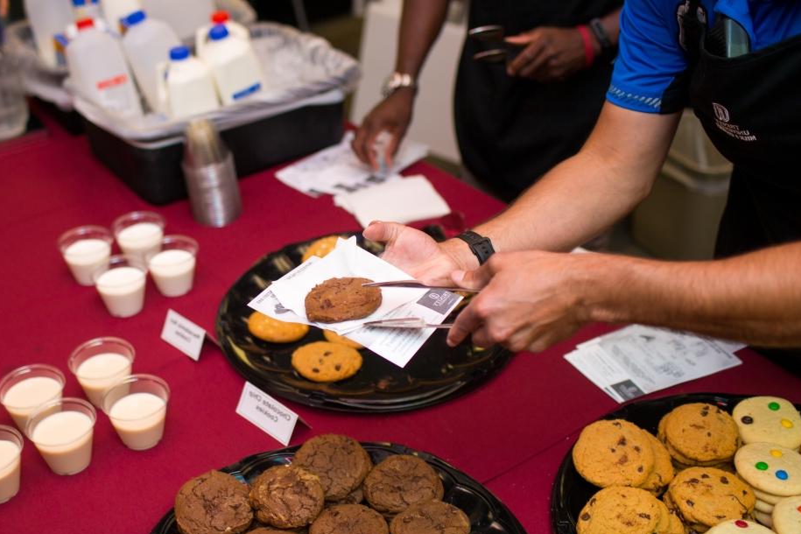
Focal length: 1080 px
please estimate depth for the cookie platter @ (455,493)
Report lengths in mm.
That's 1255 mm.
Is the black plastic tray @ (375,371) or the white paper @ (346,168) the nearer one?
The black plastic tray is in front.
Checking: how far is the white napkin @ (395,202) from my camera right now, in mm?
That's 1793 mm.
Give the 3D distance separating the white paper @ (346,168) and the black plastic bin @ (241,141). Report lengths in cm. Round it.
Approximately 19 cm.
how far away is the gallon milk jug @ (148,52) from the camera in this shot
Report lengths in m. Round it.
Close to 1.89 m.
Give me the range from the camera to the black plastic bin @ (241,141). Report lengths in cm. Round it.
About 189 cm.
